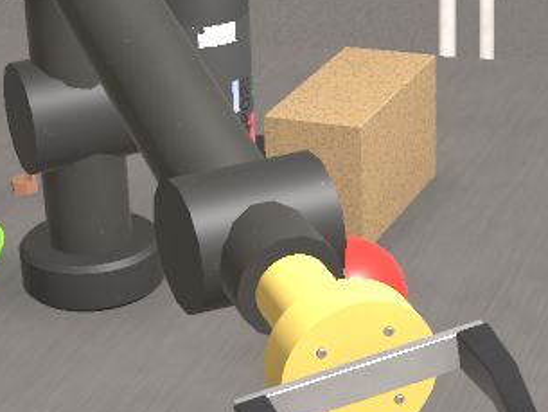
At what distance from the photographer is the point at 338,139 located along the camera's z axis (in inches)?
48.08

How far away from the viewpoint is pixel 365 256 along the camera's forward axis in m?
1.084

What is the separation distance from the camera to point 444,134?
1.453 metres

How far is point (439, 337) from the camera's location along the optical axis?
2.747 feet

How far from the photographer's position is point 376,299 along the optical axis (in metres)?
0.823

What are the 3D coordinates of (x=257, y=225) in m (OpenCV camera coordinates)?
(-0.008, 0.010, 0.921)

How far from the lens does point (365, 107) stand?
1243 mm

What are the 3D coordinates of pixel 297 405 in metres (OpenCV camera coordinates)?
(0.011, 0.093, 0.824)

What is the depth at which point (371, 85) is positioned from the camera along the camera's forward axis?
1282 mm

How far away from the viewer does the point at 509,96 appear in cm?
152.5

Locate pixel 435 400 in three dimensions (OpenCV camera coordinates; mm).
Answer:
(96, 117, 1067)

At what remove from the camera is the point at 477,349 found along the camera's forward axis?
822 millimetres
